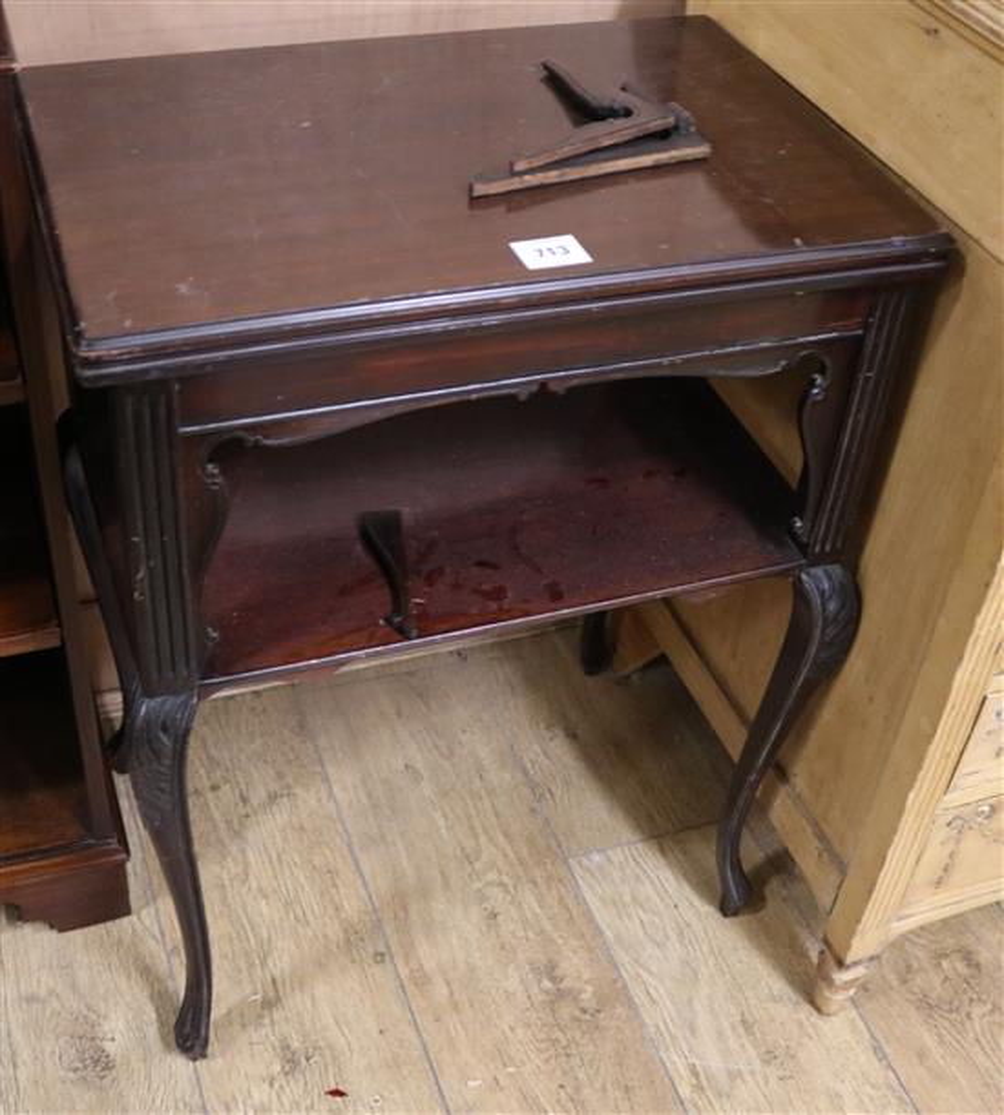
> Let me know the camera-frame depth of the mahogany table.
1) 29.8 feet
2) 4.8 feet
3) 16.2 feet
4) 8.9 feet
2
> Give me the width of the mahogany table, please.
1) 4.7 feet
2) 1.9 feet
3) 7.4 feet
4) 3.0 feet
2
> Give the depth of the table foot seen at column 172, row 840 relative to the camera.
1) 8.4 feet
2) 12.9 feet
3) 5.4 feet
3
